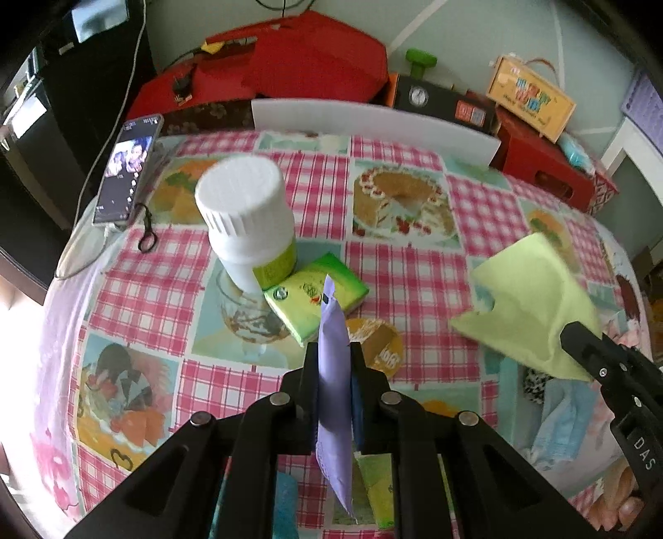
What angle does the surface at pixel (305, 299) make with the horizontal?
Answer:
Approximately 4 degrees
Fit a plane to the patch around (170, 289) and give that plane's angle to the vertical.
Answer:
Approximately 90 degrees
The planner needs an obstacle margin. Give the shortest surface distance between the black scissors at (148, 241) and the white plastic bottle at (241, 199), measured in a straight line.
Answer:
Approximately 11.4 cm
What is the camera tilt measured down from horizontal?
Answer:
Approximately 62 degrees
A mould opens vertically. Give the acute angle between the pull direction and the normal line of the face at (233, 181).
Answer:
Approximately 1 degree
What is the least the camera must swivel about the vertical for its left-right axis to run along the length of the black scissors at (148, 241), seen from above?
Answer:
Approximately 54 degrees
